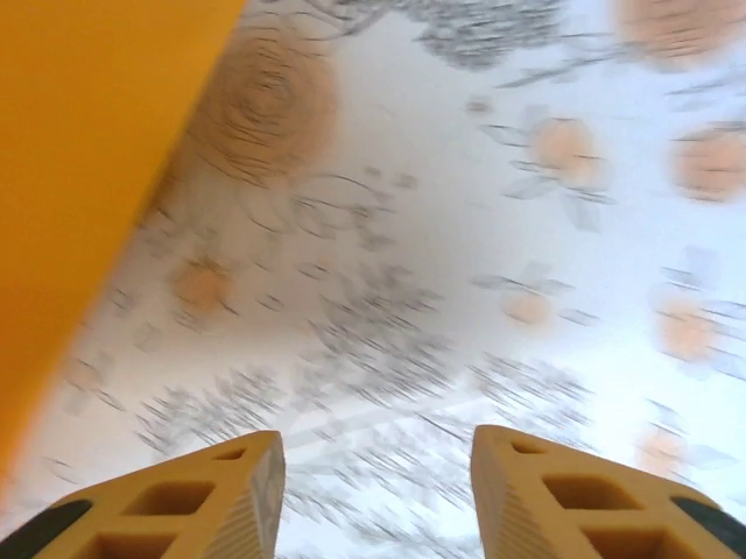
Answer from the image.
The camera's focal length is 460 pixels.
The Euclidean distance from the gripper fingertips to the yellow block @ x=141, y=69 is 4 inches.
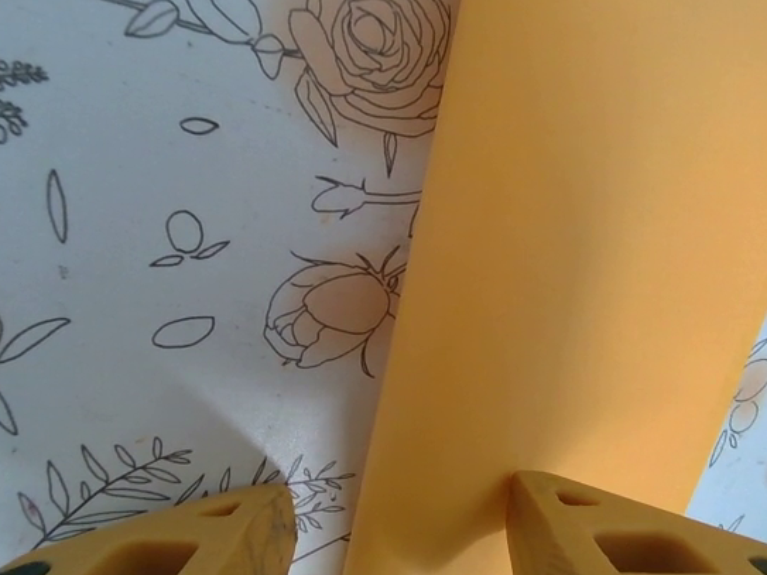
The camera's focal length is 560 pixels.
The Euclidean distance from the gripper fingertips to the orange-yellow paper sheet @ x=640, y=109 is 3 inches.
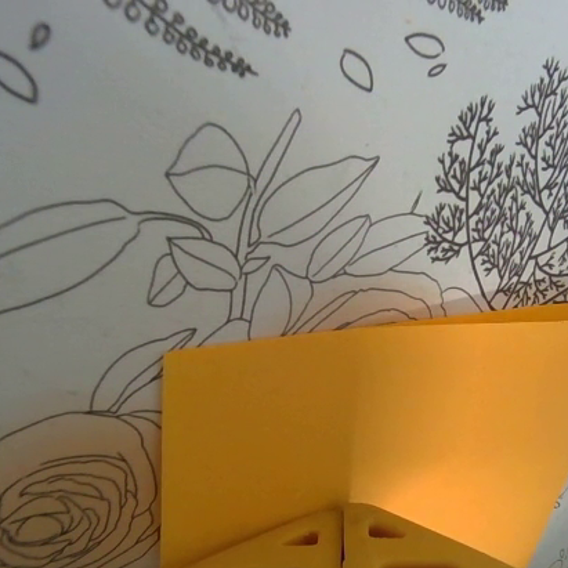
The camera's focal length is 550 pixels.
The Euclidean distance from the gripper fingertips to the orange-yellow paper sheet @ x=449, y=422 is 1 inch.
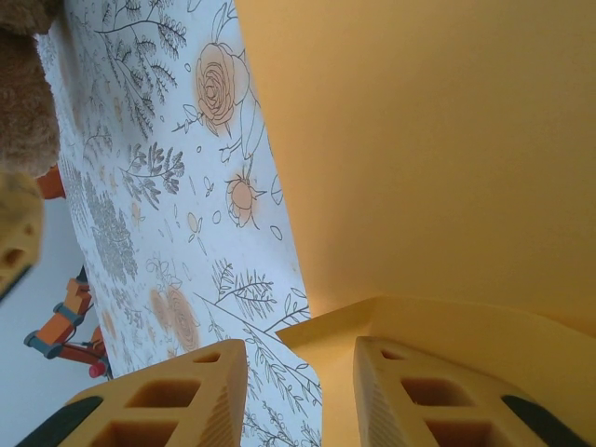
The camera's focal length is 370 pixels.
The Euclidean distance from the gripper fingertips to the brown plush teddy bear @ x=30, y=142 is 11 inches.
